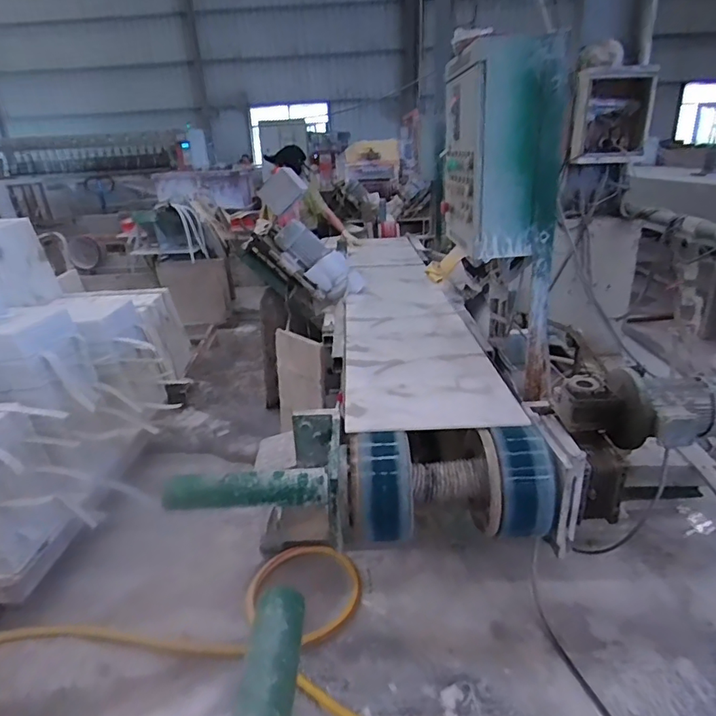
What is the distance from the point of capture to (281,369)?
6.940 ft

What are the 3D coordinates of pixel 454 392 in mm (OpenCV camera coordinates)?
(269, 96, 1393)

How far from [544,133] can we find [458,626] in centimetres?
140.8

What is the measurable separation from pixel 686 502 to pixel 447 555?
1.047 meters

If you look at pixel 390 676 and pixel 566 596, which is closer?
pixel 390 676

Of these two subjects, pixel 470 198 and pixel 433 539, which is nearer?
pixel 470 198

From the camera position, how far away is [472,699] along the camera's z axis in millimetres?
1343

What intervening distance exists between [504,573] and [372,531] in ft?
2.736

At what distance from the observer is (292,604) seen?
2.799ft

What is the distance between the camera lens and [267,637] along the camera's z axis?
2.597 feet

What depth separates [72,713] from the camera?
4.427ft

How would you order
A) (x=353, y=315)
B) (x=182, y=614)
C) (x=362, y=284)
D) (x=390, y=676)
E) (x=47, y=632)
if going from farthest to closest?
1. (x=362, y=284)
2. (x=353, y=315)
3. (x=182, y=614)
4. (x=47, y=632)
5. (x=390, y=676)

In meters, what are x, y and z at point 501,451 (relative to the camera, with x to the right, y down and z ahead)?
(0.334, 0.218, 1.162)

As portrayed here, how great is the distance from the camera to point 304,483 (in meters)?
1.221

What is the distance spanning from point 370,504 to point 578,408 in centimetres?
54.3

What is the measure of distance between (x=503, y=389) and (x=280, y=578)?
1.007 meters

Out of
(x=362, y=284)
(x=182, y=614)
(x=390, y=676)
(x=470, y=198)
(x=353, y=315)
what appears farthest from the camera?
(x=362, y=284)

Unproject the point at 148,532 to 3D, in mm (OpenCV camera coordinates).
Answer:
(-762, 634, 1815)

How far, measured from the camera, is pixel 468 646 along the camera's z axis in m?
1.475

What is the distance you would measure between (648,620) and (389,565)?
0.821 meters

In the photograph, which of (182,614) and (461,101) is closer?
(461,101)

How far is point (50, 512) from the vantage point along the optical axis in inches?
64.28

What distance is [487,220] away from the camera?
124.4 cm
